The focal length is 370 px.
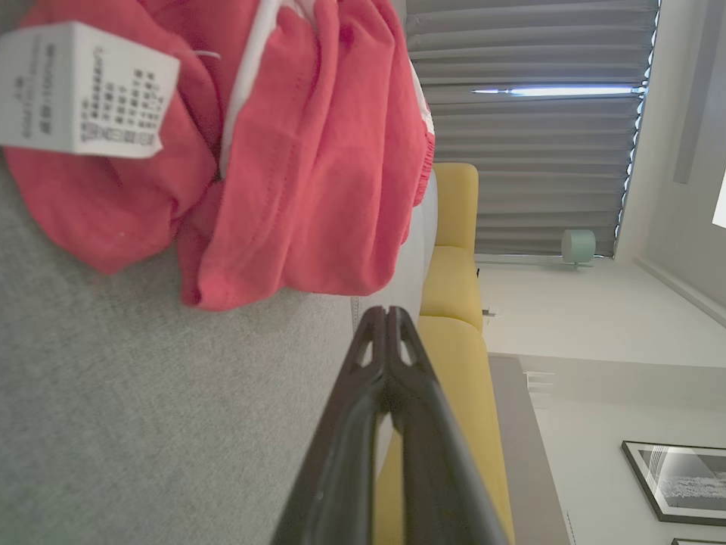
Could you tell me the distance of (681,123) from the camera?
9.504 feet

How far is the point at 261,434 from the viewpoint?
20.7 centimetres

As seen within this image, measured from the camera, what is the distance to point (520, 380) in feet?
5.820

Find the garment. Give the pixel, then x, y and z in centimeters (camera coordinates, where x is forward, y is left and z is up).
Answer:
(293, 160), at (12.1, 2.2, 3.6)

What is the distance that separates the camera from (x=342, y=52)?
0.495 feet

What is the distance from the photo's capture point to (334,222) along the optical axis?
17.4cm

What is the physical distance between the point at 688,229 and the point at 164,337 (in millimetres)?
3698

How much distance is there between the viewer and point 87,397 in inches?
4.52

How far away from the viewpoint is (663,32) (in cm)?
277.8

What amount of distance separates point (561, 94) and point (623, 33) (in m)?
0.625

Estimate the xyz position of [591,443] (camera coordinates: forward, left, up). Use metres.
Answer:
(1.679, -1.113, -0.834)

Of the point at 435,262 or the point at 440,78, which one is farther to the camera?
the point at 440,78

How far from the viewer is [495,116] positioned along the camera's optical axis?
3.299 metres

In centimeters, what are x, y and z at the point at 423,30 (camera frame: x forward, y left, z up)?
(319.6, -51.9, 207.5)

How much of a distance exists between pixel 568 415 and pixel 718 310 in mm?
1383

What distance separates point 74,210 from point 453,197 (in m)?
2.812

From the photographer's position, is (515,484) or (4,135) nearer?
(4,135)

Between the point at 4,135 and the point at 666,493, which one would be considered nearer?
the point at 4,135
